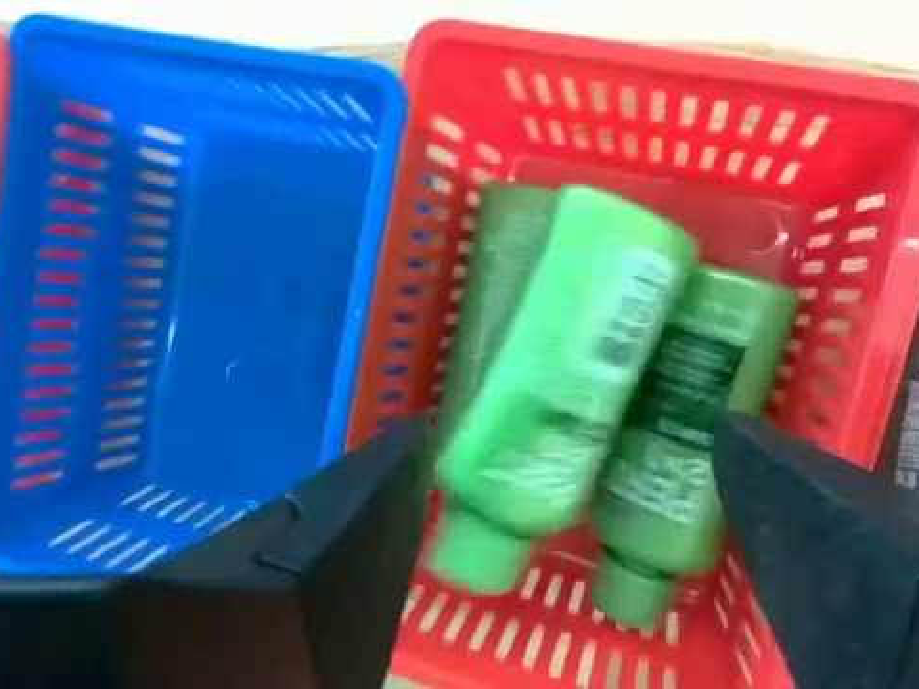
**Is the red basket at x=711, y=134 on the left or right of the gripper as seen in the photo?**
right

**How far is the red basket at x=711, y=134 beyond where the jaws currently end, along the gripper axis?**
66 millimetres

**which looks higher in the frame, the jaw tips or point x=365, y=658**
the jaw tips

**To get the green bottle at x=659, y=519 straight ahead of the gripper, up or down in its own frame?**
down

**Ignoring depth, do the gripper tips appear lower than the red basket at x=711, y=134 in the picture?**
yes

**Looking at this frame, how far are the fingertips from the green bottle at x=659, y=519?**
64 millimetres

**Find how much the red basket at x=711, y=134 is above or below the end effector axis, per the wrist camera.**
50 millimetres up

